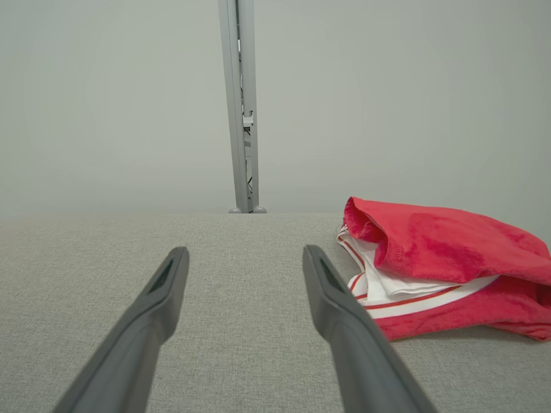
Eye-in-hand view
How far back from the lens is the spot at pixel [12, 114] (centimeters)? Roughly is fine. 69
What depth does the camera see the spot at pixel [369, 388] at (centimeters)? Roughly is fine. 6
is the camera less than 100 centimeters away from the spot at pixel [523, 106]
Write 1 for yes and 0 for no. 1
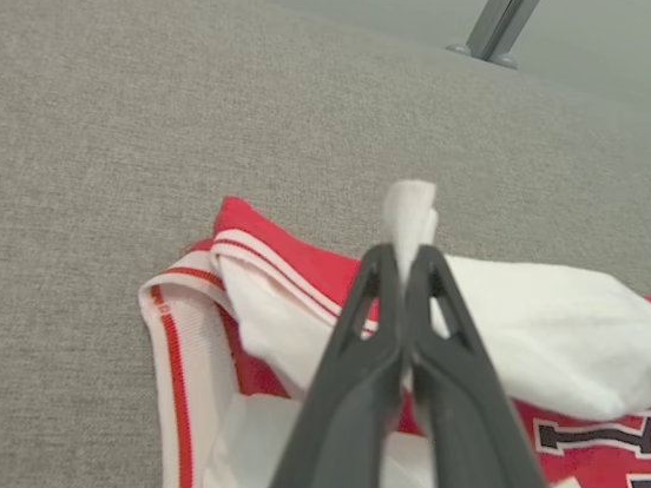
How far back from the lens is the spot at pixel [460, 105] (centimeters)? Roughly is fine. 35
What depth does the camera see the spot at pixel [284, 191] at (centimeters)? Roughly is fine. 26
is the camera less than 60 centimeters away from the spot at pixel [493, 197]
Write 1 for yes and 0 for no. 1
